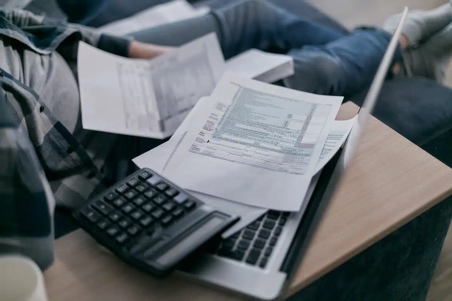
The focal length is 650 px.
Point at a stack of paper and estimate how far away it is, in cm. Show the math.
Location: (251, 147)
Endpoints: (140, 167), (352, 125)
Size in pixels = √((352 − 140)² + (167 − 125)²) = 216 px
True size ≈ 31.6 cm
Distance from the camera = focal length × true size / size in pixels = 650 × 31.6 / 216 = 95.1 cm
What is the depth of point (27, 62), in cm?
113.2
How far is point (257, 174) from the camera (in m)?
0.919
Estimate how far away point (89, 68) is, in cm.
118.1
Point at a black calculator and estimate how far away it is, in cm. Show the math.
Location: (151, 222)
Endpoints: (74, 214), (236, 221)
Size in pixels = √((236 − 74)² + (221 − 214)²) = 162 px
True size ≈ 20.7 cm
Distance from the camera = focal length × true size / size in pixels = 650 × 20.7 / 162 = 83.1 cm
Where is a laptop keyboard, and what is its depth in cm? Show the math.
Location: (255, 240)
Endpoints: (226, 257), (288, 215)
Size in pixels = √((288 − 226)² + (257 − 215)²) = 75 px
True size ≈ 9.6 cm
Distance from the camera = focal length × true size / size in pixels = 650 × 9.6 / 75 = 83.2 cm
